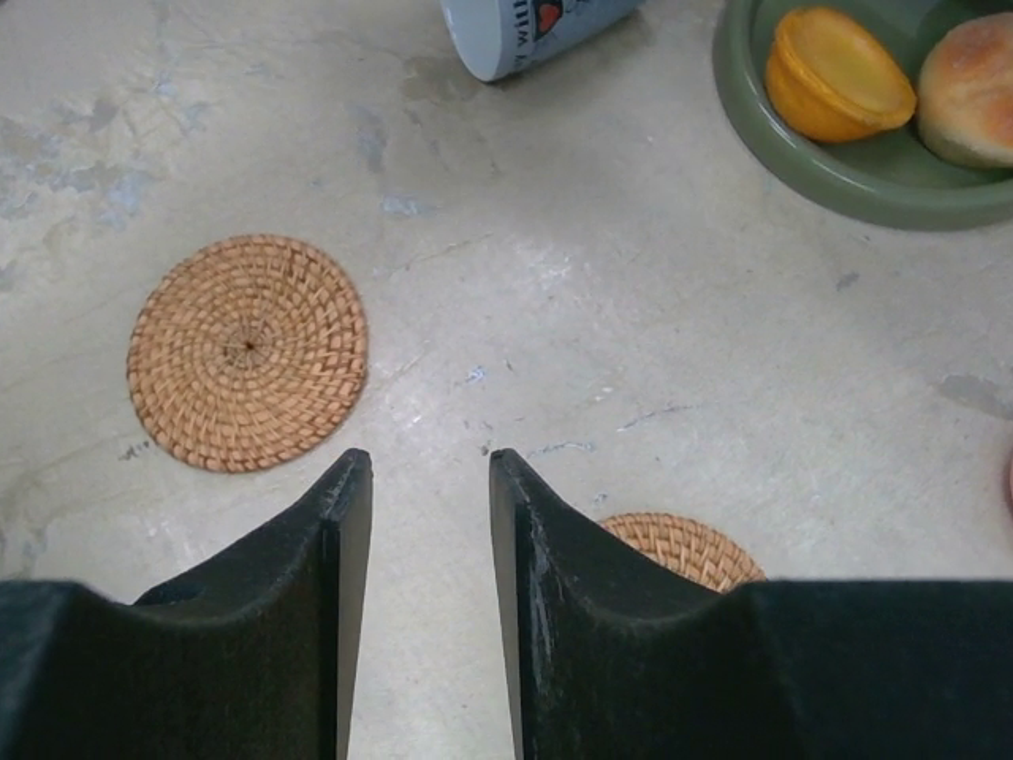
The woven brown coaster at (x=249, y=339) is approximately 10.7 cm in width.
The image puts the woven brown coaster at (x=249, y=339) at a depth of 29.7 cm.
The camera sees the grey-blue cup at (x=510, y=32) at a depth of 28.2 cm.
The distance separating the grey-blue cup at (x=510, y=32) and the woven brown coaster at (x=249, y=339) is roughly 16.8 cm.
